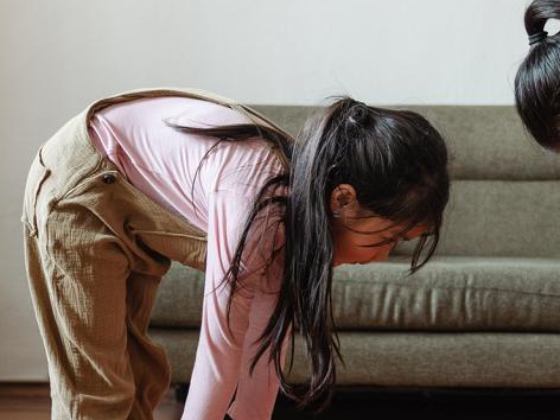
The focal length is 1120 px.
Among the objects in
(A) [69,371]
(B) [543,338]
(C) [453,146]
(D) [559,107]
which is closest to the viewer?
(D) [559,107]

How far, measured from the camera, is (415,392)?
2824 millimetres

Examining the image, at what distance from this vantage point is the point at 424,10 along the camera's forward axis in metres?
2.99

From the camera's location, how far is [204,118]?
142 centimetres

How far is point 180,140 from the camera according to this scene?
1426 millimetres

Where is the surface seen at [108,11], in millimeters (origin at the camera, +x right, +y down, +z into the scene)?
(-461, -543, 3125)

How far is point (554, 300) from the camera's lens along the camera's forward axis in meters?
2.16

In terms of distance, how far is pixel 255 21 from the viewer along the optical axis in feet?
10.0

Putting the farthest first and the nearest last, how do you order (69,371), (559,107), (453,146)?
(453,146)
(69,371)
(559,107)

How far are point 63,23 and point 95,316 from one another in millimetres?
1813

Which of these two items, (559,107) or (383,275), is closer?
(559,107)

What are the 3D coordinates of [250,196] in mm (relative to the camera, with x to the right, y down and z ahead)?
(-32, -16, 1317)

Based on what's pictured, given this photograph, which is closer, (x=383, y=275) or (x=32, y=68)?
(x=383, y=275)

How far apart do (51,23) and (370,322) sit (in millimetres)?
1420

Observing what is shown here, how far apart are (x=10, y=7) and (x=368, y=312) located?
1504mm

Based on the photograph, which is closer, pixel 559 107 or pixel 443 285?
pixel 559 107

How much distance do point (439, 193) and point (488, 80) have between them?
1.73m

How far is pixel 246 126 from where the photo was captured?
4.55 ft

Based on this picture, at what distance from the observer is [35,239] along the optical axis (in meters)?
1.52

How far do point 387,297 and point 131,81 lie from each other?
3.97 feet

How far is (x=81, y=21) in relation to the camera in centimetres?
314

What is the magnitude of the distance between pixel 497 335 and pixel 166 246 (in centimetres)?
94

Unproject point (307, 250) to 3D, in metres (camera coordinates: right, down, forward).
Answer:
(0.03, 0.05, 1.30)
